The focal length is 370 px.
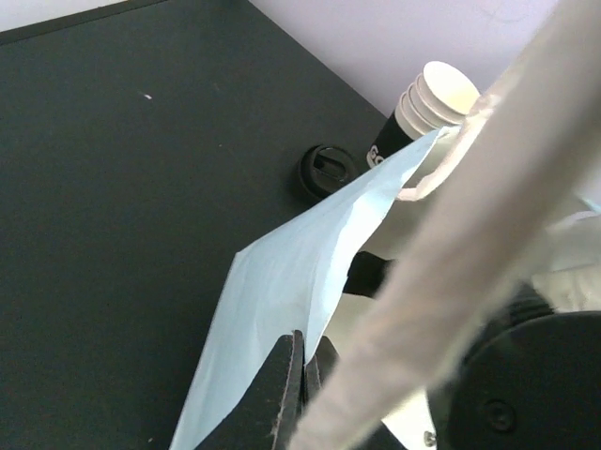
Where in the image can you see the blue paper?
[282, 291]

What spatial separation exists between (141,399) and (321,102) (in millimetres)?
486

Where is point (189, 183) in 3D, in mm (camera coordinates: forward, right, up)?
(435, -133, 52)

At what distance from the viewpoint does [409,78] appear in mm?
642

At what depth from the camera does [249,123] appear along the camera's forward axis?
0.52 meters

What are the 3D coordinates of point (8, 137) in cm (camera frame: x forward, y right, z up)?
(38.1, -30.7, 9.4)

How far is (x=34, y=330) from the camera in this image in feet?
1.01

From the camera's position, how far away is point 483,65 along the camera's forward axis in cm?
56.6

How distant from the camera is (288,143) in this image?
526mm

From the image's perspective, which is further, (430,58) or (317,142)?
(430,58)

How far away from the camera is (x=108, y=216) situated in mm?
380

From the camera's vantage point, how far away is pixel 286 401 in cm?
6.1

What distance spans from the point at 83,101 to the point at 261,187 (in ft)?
0.77

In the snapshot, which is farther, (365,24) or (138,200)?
(365,24)

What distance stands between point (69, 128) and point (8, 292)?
193 mm

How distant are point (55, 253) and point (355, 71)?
1.892ft

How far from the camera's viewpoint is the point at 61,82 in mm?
436

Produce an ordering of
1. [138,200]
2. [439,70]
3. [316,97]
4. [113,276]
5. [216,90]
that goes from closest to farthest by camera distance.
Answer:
[113,276], [138,200], [439,70], [216,90], [316,97]
